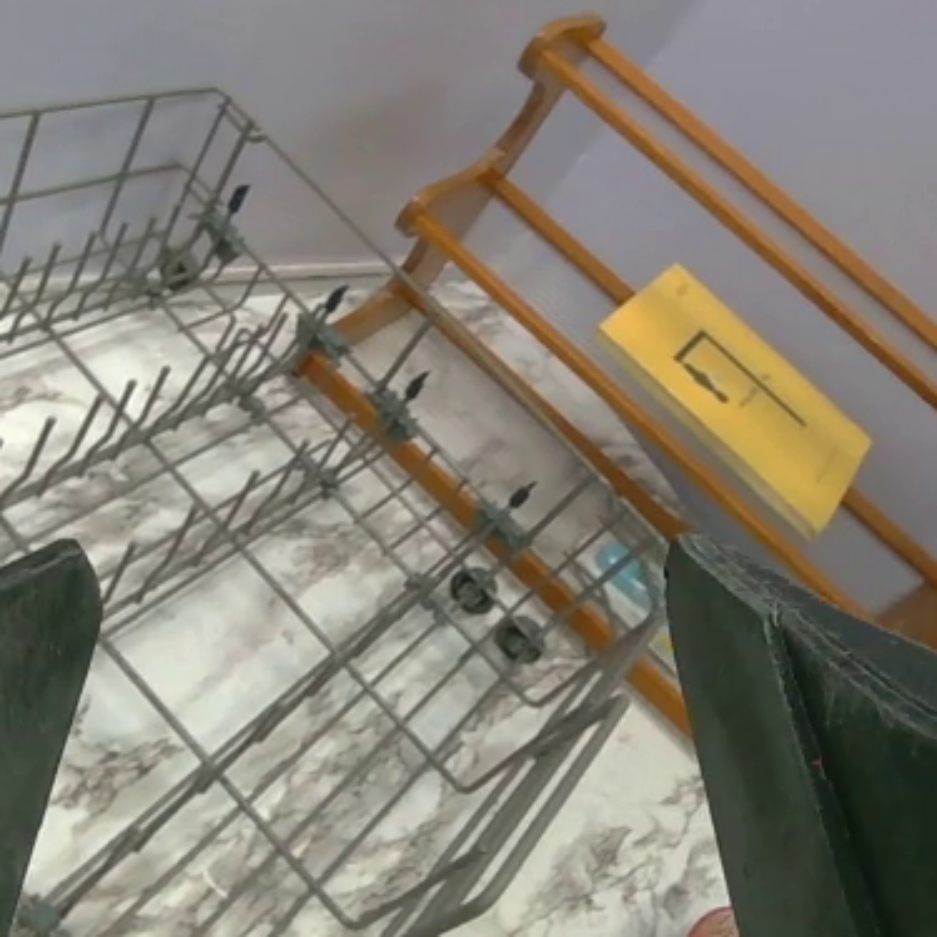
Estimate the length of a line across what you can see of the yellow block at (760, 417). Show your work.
Real size ≈ 21.9 cm
Edge pixels: (632, 297), (846, 497)
Size in pixels = √((846 - 632)² + (497 - 297)²) = 293 px
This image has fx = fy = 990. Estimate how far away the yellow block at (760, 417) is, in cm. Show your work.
Distance = focal length · real size / size in pixels = 990 · 21.9 / 293 = 74.0 cm
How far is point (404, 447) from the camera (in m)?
0.751
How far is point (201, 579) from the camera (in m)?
0.616
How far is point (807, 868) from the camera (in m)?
0.097
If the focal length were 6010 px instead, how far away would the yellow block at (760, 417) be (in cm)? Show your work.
Distance = focal length · real size / size in pixels = 6010 · 21.9 / 293 = 449.2 cm
